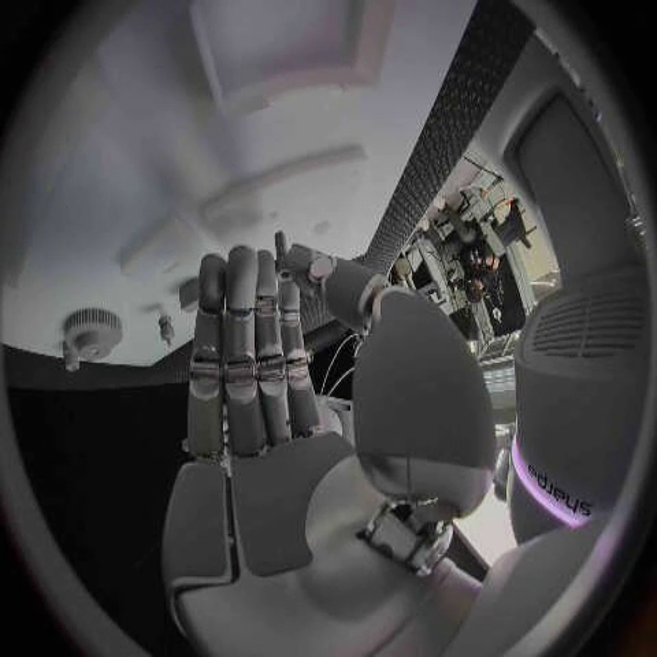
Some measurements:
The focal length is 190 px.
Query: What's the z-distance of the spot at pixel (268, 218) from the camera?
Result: 128 millimeters.
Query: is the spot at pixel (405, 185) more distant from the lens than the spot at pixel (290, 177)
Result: Yes.
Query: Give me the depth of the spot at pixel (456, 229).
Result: 1427 millimeters.
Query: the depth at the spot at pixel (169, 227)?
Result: 87 millimeters.
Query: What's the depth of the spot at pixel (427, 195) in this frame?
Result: 197 millimeters.
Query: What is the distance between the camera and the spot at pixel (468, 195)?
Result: 1536 millimeters.
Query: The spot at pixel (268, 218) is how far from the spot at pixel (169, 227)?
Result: 72 millimeters.
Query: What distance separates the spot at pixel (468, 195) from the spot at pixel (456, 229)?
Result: 620 millimeters.
